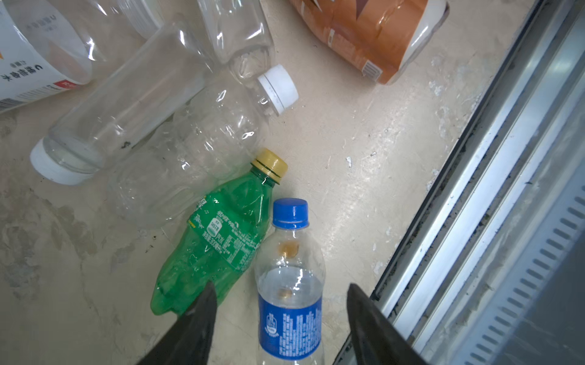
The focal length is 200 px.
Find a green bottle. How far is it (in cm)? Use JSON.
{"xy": [228, 222], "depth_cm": 17.2}
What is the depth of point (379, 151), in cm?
19.7
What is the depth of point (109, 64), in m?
0.20
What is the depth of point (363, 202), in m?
0.20
